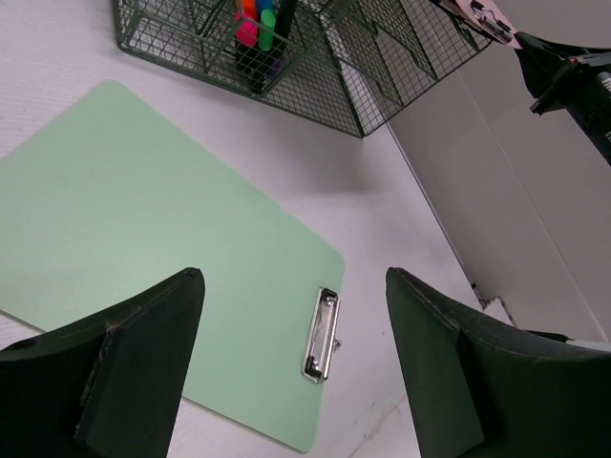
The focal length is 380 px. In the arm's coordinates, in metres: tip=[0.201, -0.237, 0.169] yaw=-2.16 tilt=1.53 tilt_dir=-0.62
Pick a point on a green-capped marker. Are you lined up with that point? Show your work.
Green-capped marker: at (268, 18)
Spot straight below the gripper: (143, 368)
Gap right in the image ~ 0.005 m
Gap up in the image ~ 0.331 m
Image right, in the arm's axes = (cos(yaw), sin(yaw)) = (cos(-2.16), sin(-2.16)) = (-0.556, -0.831)
Image up, in the arm's axes = (-sin(yaw), cos(yaw)) = (0.831, -0.556)
Move = gap right * image right + gap up * image up = 0.005 * (-0.556, -0.831) + 0.331 * (0.831, -0.556) = (0.272, -0.188) m
Goal = tip + move = (0.201, -0.237) + (0.272, -0.188) = (0.473, -0.425) m
Distance to move = sqrt(0.272**2 + (-0.188)**2) = 0.331 m
Lined up (within 0.02 m)? 0.331 >= 0.02, so no
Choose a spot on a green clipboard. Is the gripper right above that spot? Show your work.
Green clipboard: at (115, 202)
Spot straight below the gripper: (143, 368)
Gap right in the image ~ -0.053 m
Gap up in the image ~ 0.114 m
Image right, in the arm's axes = (cos(yaw), sin(yaw)) = (cos(-2.16), sin(-2.16)) = (-0.556, -0.831)
Image up, in the arm's axes = (-sin(yaw), cos(yaw)) = (0.831, -0.556)
Move = gap right * image right + gap up * image up = -0.053 * (-0.556, -0.831) + 0.114 * (0.831, -0.556) = (0.124, -0.019) m
Goal = tip + move = (0.201, -0.237) + (0.124, -0.019) = (0.325, -0.256) m
Distance to move = sqrt(0.124**2 + (-0.019)**2) = 0.125 m
Lined up (within 0.02 m)? 0.125 >= 0.02, so no
